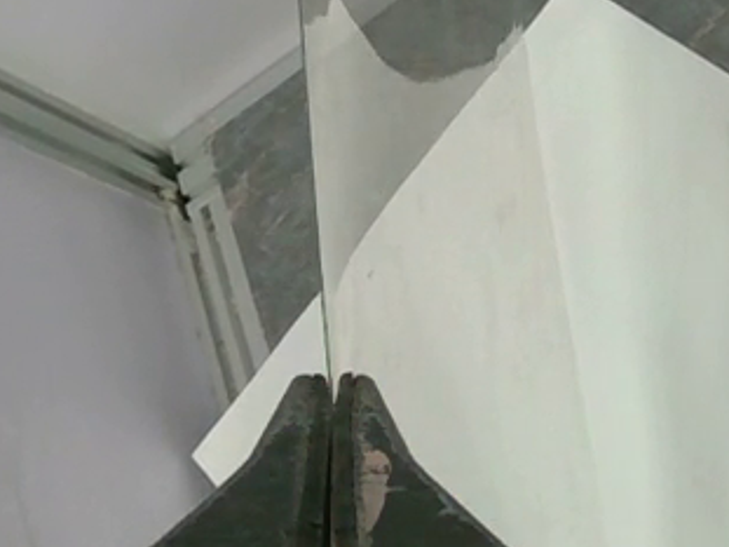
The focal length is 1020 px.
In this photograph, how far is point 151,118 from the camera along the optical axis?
0.76 meters

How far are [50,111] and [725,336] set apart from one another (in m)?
0.47

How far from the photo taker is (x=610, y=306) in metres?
0.55

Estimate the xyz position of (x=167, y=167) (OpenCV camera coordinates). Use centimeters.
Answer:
(-15.4, -8.2, 79.0)

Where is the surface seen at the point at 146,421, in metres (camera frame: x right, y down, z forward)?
(-0.143, 0.097, 0.662)

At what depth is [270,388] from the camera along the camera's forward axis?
664 mm

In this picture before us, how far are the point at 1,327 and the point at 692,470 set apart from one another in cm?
39.3

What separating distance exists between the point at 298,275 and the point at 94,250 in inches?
5.76

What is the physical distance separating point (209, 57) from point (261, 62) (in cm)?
3.8

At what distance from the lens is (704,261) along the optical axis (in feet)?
1.74

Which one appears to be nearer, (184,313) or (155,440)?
(155,440)

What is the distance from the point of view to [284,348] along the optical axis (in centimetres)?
66.4

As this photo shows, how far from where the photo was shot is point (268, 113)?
0.73 metres

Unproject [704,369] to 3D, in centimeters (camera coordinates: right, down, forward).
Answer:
(17.2, 4.9, 51.7)

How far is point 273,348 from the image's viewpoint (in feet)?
2.20

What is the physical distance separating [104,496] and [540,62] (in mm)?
367

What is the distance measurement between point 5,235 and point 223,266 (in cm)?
15.6

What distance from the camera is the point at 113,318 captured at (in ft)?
2.24

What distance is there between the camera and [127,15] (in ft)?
2.18
